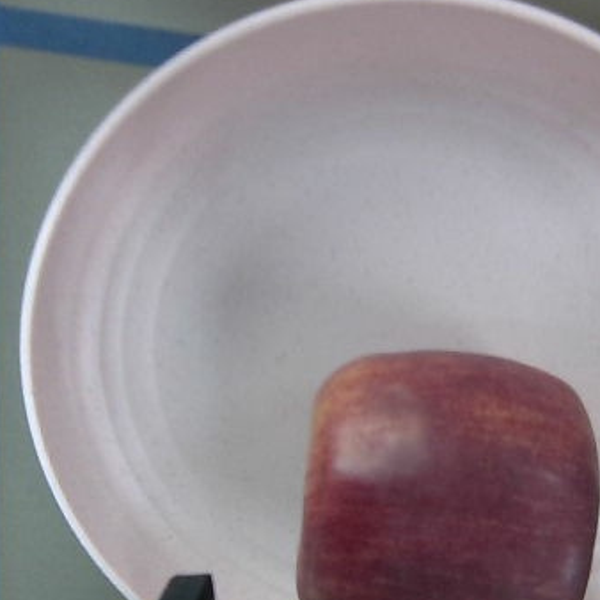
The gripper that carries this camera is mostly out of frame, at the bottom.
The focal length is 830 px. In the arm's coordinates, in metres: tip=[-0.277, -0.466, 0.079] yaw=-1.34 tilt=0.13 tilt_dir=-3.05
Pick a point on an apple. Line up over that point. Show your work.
Apple: at (450, 510)
Spot straight below the gripper: (461, 569)
Error right in the picture ≈ -0.003 m
Error up in the picture ≈ 0.011 m
Picture right, in the arm's axes = (cos(yaw), sin(yaw)) = (cos(-1.34), sin(-1.34)) = (0.229, -0.973)
Picture up, in the arm's axes = (-sin(yaw), cos(yaw)) = (0.973, 0.229)
Move = error right · picture right + error up · picture up = -0.003 · (0.229, -0.973) + 0.011 · (0.973, 0.229) = (0.010, 0.005) m
Goal = tip + move = (-0.277, -0.466) + (0.010, 0.005) = (-0.267, -0.461) m
Length of the move = √(0.010² + 0.005²) = 0.011 m
Lined up already (within 0.02 m)? 0.011 < 0.02, so yes
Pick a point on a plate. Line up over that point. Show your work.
Plate: at (391, 167)
Spot straight below the gripper: (461, 569)
Error right in the picture ≈ -0.017 m
Error up in the picture ≈ 0.074 m
Picture right, in the arm's axes = (cos(yaw), sin(yaw)) = (cos(-1.34), sin(-1.34)) = (0.229, -0.973)
Picture up, in the arm's axes = (-sin(yaw), cos(yaw)) = (0.973, 0.229)
Move = error right · picture right + error up · picture up = -0.017 · (0.229, -0.973) + 0.074 · (0.973, 0.229) = (0.068, 0.033) m
Goal = tip + move = (-0.277, -0.466) + (0.068, 0.033) = (-0.209, -0.433) m
Length of the move = √(0.068² + 0.033²) = 0.076 m
Lined up already (within 0.02 m)? 0.076 ≥ 0.02, so no
